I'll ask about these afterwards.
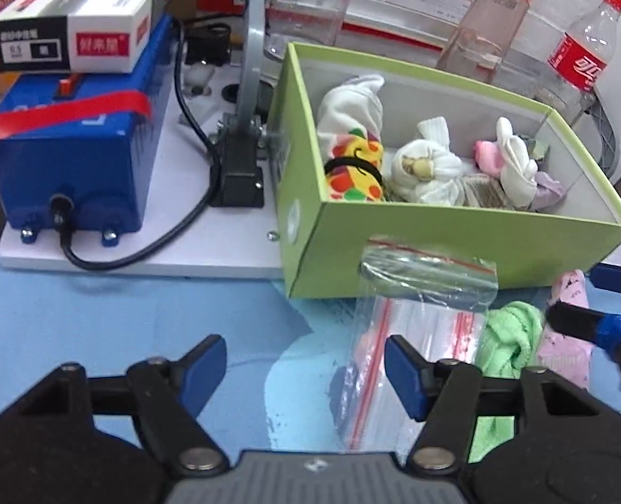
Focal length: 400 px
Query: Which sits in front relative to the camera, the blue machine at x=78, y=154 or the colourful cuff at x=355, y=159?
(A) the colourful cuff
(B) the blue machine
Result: B
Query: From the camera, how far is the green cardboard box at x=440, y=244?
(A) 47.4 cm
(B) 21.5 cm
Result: B
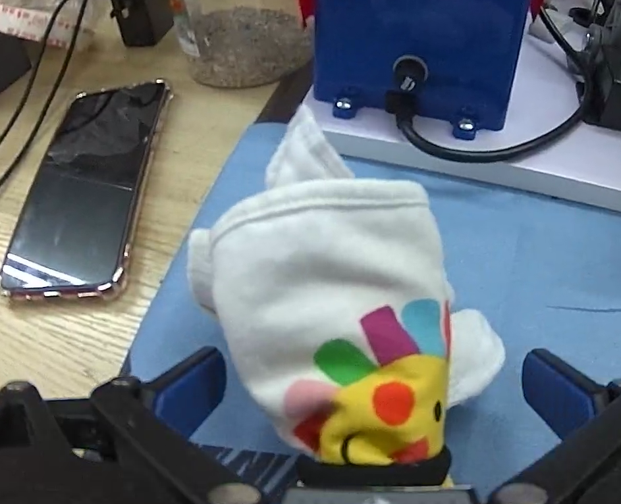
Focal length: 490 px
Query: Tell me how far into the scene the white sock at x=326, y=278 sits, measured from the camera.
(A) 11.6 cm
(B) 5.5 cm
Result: A
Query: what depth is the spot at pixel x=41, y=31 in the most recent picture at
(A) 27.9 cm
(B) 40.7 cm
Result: A
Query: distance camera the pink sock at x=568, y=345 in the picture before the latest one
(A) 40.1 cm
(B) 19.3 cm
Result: B
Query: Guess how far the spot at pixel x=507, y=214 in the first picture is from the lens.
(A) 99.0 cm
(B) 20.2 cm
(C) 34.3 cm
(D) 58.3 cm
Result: B
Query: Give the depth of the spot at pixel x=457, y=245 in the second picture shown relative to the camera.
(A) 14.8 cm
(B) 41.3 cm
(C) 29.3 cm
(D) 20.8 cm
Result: D
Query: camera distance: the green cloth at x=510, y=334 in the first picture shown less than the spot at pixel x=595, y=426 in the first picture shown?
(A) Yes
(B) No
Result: B
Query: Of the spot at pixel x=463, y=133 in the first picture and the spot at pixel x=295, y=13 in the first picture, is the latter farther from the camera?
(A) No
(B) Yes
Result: A
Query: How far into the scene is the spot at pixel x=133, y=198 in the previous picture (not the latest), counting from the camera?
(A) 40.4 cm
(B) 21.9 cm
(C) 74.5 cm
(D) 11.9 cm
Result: B
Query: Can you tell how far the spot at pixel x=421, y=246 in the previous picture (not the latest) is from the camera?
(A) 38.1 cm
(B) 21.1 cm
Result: B
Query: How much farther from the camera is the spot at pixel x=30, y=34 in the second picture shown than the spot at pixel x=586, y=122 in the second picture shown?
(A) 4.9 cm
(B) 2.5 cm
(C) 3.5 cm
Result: A
